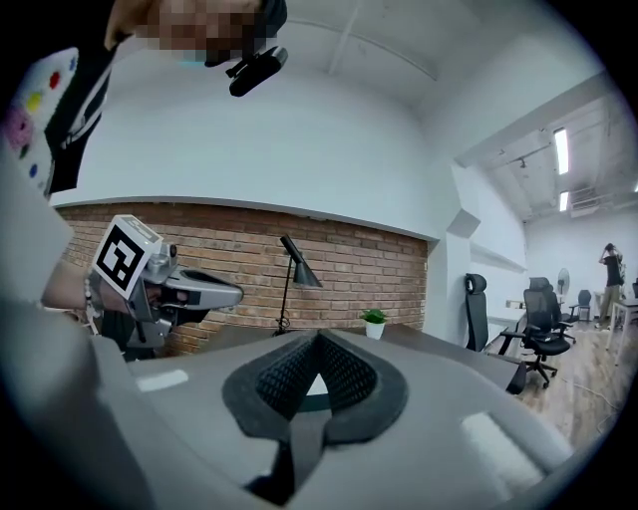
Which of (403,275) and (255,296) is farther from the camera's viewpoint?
(403,275)

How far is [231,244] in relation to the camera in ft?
2.66

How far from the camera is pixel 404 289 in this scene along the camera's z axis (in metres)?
1.05

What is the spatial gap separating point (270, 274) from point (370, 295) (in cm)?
66.1

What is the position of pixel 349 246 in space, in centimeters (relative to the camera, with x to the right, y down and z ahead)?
(19.3, -6.4, 97.5)

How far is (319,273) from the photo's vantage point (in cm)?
91.5

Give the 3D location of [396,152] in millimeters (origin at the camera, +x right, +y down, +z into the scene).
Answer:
(622, -843, 1015)

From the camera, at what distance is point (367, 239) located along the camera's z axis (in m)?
1.01

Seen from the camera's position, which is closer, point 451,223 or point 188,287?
point 188,287

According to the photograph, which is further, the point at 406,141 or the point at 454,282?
the point at 406,141

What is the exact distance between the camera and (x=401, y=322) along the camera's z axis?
40.47 inches

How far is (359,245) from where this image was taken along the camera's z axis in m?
0.99

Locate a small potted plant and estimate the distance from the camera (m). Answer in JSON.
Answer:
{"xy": [375, 322], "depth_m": 0.762}

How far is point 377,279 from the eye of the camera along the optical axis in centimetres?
100.5

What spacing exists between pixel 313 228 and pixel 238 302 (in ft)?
2.54

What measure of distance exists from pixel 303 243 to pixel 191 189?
28.52 inches

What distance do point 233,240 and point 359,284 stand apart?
82.7 centimetres

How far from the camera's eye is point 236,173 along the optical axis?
72.1 cm
